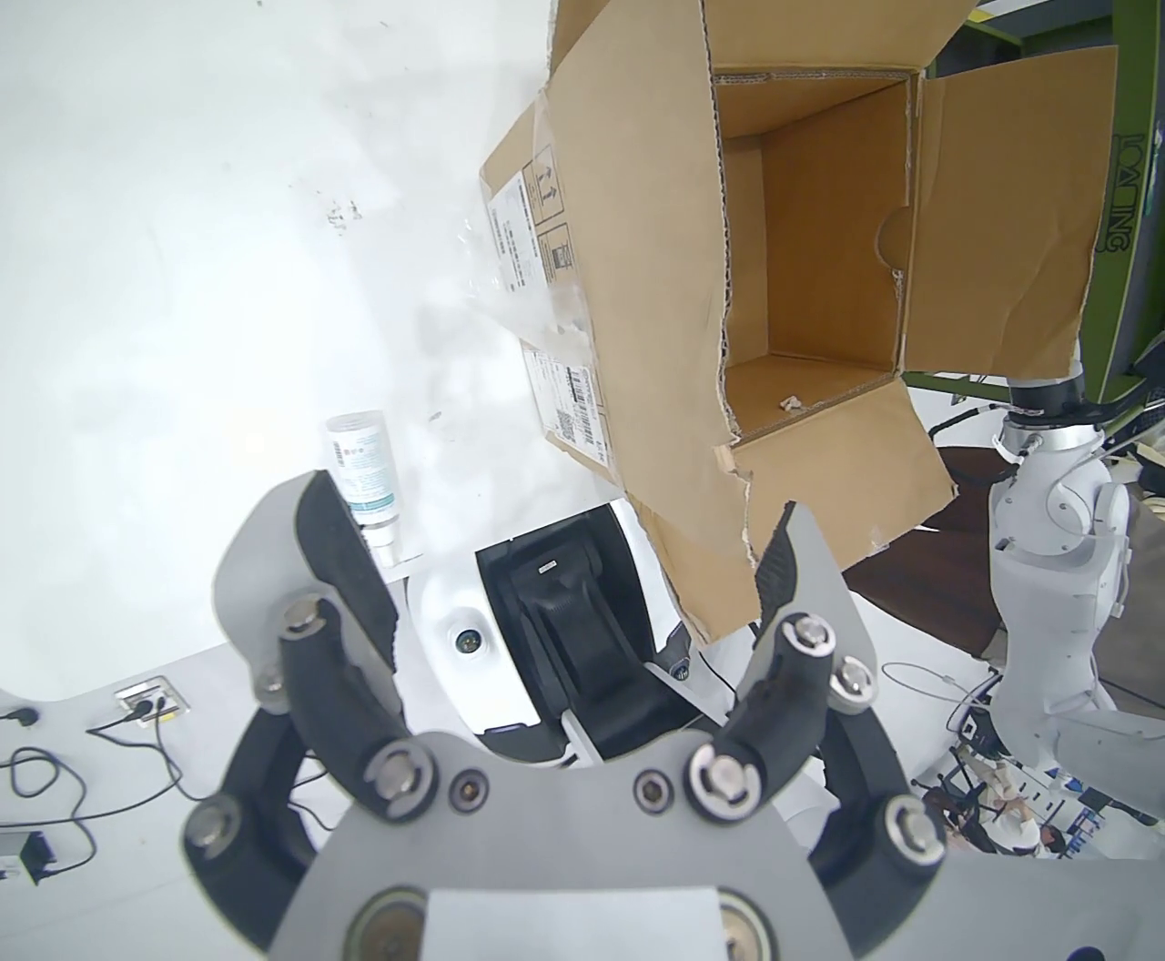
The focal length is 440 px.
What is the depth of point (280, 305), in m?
0.32
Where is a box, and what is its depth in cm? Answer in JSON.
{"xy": [783, 221], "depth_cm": 43.5}
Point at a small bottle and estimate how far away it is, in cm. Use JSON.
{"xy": [361, 465], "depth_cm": 35.0}
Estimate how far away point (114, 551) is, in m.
0.33
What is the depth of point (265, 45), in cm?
26.1
